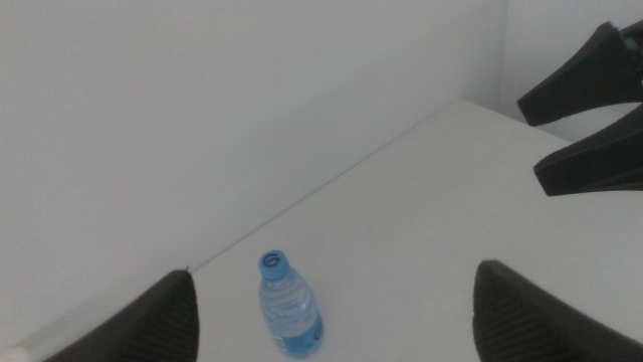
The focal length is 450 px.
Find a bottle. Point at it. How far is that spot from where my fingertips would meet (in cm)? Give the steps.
Where the fingertips would meet: pixel (337, 299), depth ≈ 11.9 cm
Bottle: pixel (288, 305), depth ≈ 52.5 cm
Ahead = object depth - fingertip depth = 52.5 - 11.9 = 40.6 cm
Right of the fingertips ≈ -4.2 cm
Down from the fingertips ≈ 11.2 cm
Distance = √(ahead² + right² + down²) = √(40.6² + (-4.2)² + 11.2²) = 42.3 cm
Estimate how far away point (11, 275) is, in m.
0.55
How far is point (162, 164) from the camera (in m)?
0.61
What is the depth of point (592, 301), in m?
0.56
